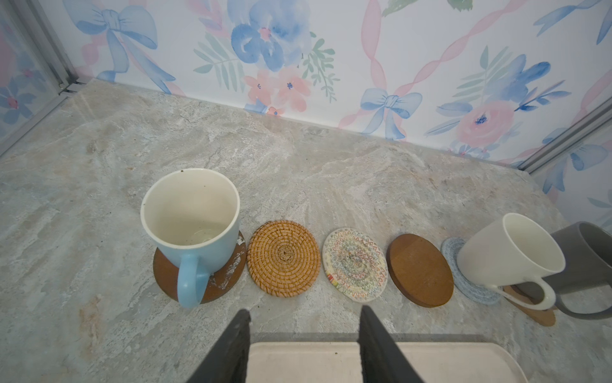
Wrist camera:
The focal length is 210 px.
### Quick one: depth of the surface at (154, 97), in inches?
17.2 in, roughly.

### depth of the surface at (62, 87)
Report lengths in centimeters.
It's roughly 42.9 cm from the lens.

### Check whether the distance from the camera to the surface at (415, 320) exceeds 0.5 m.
no

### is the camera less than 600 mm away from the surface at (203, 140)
yes

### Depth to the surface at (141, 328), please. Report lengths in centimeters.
Around 23.1 cm.

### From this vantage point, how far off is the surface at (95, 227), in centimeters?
27.6 cm, roughly.

